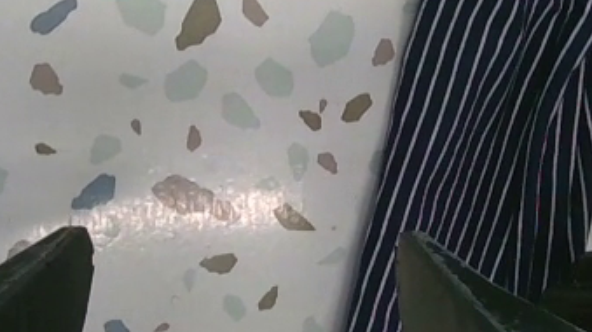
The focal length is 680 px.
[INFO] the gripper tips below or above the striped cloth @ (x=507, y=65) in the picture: below
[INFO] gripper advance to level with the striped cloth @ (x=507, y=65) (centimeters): 11.6
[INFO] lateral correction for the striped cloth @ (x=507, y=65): right
